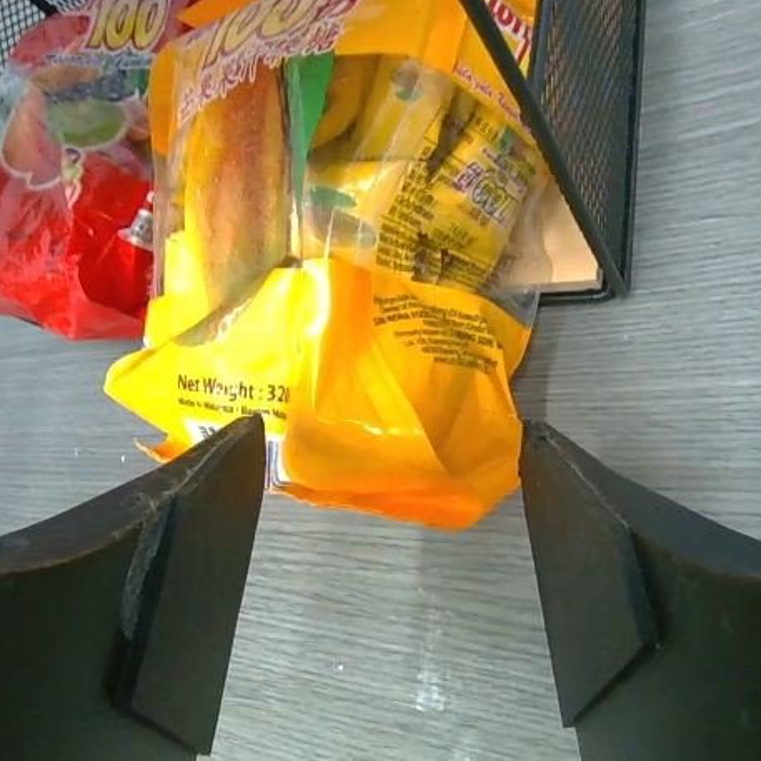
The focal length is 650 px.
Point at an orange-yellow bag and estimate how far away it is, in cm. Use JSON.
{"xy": [340, 235], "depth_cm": 15.8}
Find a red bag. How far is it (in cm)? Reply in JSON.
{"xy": [37, 237], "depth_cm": 26.1}
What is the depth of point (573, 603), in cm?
10.3
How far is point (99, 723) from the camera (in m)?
0.075
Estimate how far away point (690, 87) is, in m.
0.216
